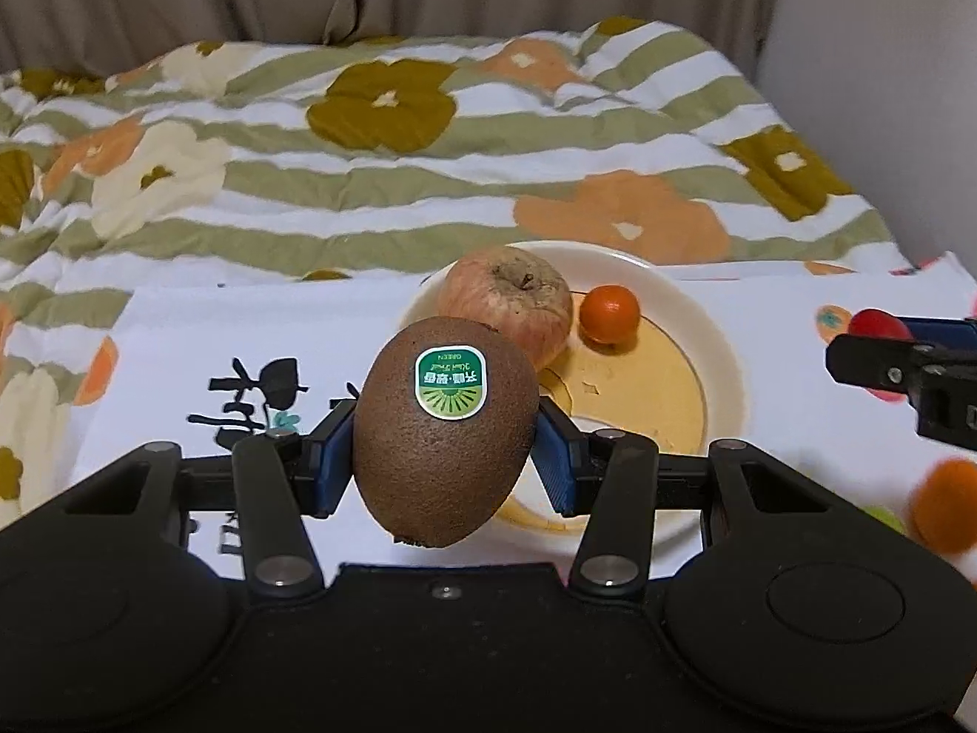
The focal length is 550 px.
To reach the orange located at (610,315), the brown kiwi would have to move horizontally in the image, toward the right.
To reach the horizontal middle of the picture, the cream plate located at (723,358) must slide left.
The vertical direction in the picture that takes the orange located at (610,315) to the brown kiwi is down.
